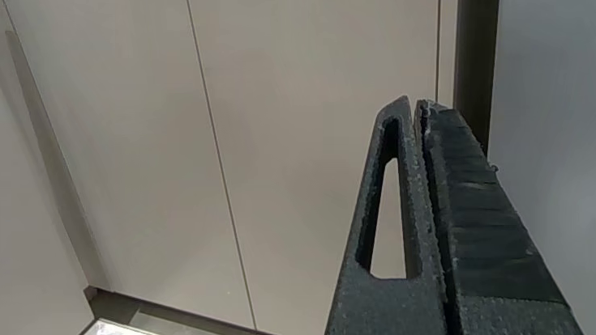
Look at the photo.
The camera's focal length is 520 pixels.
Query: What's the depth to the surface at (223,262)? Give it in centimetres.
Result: 90 cm.
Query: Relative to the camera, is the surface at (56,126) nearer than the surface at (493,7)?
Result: Nope
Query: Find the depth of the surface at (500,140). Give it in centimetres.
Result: 48 cm, roughly.
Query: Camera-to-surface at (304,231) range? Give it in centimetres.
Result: 78 cm from the camera.
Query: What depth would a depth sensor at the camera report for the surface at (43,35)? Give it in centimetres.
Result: Roughly 79 cm from the viewpoint.
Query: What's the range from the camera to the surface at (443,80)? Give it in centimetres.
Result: I'd estimate 56 cm.
